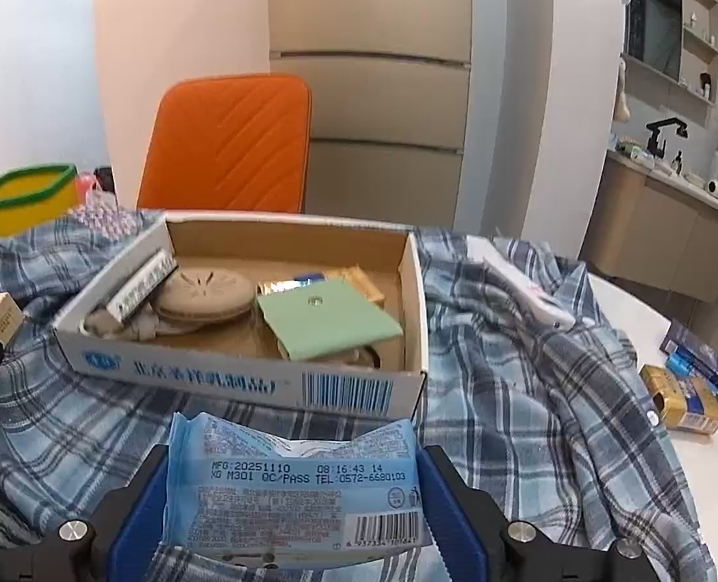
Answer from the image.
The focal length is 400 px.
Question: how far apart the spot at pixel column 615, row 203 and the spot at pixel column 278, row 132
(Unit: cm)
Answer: 113.9 cm

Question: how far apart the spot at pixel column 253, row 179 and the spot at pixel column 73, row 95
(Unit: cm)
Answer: 295.7 cm

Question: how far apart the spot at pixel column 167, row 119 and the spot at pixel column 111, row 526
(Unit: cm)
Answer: 78.1 cm

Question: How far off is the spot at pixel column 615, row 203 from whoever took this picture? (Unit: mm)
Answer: 1137 mm

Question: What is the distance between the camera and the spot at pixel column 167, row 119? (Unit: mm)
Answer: 662 mm

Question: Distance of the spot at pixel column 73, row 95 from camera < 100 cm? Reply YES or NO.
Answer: NO

